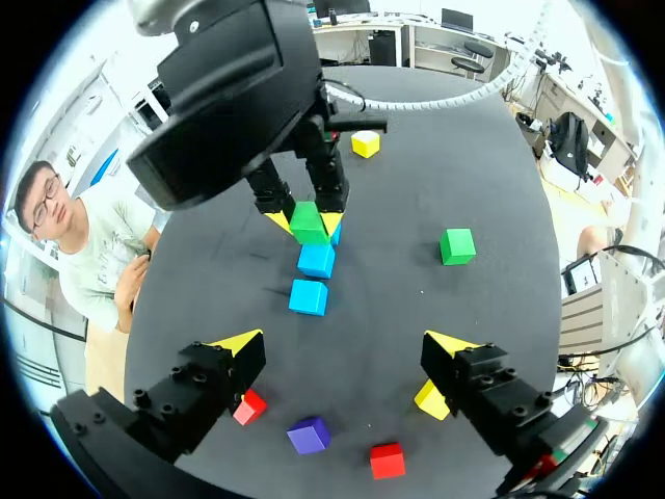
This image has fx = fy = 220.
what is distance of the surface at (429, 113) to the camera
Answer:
About 34.0 cm
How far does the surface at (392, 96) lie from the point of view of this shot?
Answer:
About 38.1 cm
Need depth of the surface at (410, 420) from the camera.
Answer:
About 16.8 cm
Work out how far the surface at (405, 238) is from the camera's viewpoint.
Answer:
About 24.7 cm
